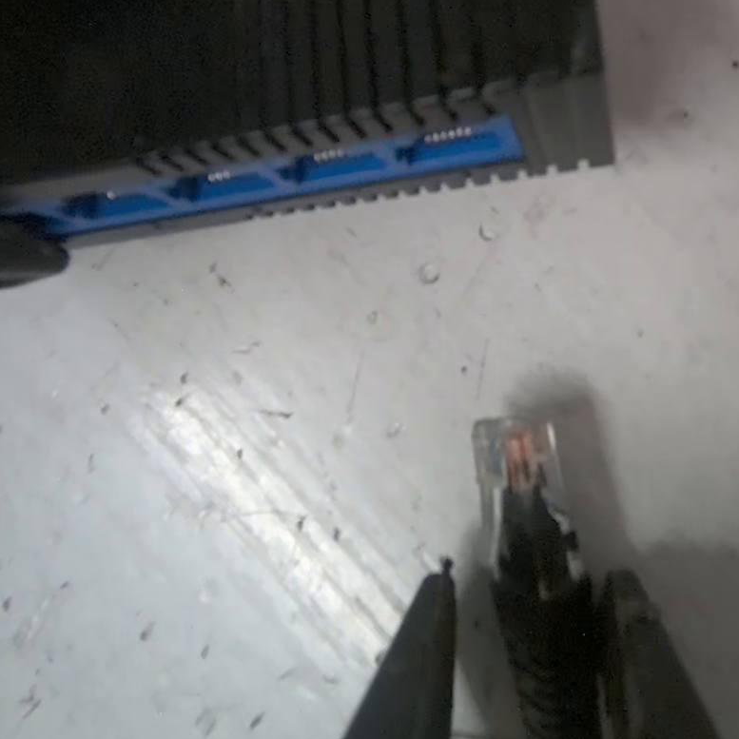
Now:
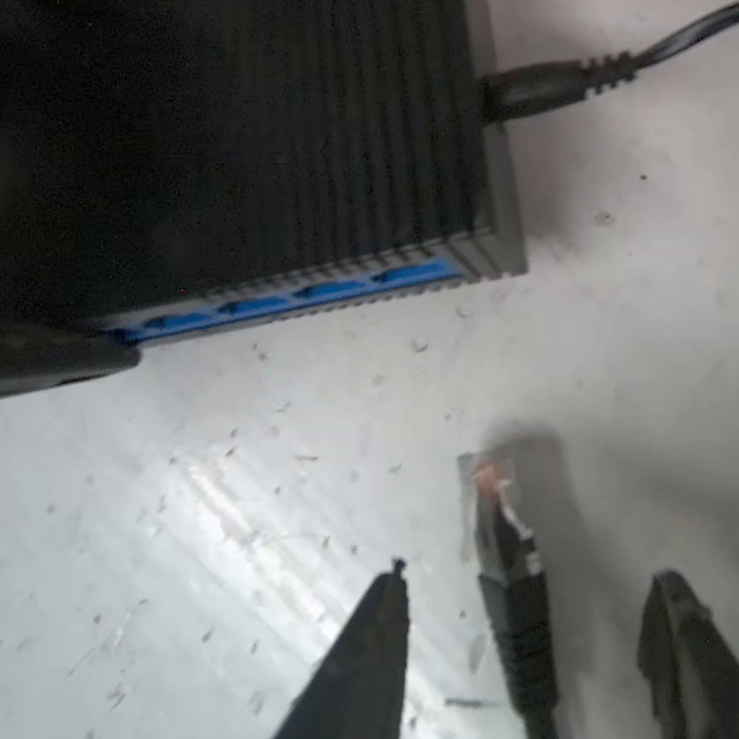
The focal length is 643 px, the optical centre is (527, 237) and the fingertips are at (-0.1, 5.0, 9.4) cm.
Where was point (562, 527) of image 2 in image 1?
[605, 520]
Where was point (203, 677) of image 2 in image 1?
[140, 684]
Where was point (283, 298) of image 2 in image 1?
[267, 177]
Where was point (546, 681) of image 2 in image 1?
[587, 722]
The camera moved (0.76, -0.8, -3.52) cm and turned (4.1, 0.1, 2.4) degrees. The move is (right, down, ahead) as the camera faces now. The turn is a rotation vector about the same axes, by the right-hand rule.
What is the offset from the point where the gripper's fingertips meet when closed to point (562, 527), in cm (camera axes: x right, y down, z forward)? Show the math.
Same point in image 1: (605, 520)
Lens distortion: small
Without the rotation = (605, 520) rotated by (-4.1, -0.1, -2.4) degrees = (620, 573)
Parallax in x = 620 − 562 = 58 px
Pixels from centre = 620 − 527 = 93 px
Depth = (focal length × move right − pixels from centre × move ahead) ÷ parallax = (643 × 0.76 − 93 × (-3.52)) ÷ 58 = (488.68 − (-327.36)) ÷ 58 = 816.04 ÷ 58 = 14.1 cm
Right of the camera ≈ 0.8 cm
Down from the camera ≈ 6.0 cm
From the fingertips = (right, down, depth) − fingertips = (0.8, 6.0, 14.1) − (-0.1, 5.0, 9.4) = (0.9, 1.0, 4.7) cm
Between the fingers? no
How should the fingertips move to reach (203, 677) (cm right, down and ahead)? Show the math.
Same point in image 1: (140, 684)
Lens distortion: small
Without the rotation = (140, 684) rotated by (-4.1, -0.1, -2.4) degrees = (138, 774)
Parallax in y = 774 − 677 = 97 px
Pixels from centre = 774 − 237 = 537 px
Depth = (focal length × move down − pixels from centre × move ahead) ÷ parallax = (643 × (-0.8) − 537 × (-3.52)) ÷ 97 = (-514.4 − (-1890.24)) ÷ 97 = 1375.84 ÷ 97 = 14.2 cm
Right of the camera ≈ -7.2 cm
Down from the camera ≈ 9.1 cm
From the fingertips = (right, down, depth) − fingertips = (-7.2, 9.1, 14.2) − (-0.1, 5.0, 9.4) = (-7.1, 4.1, 4.8) cm
Between the fingers? no
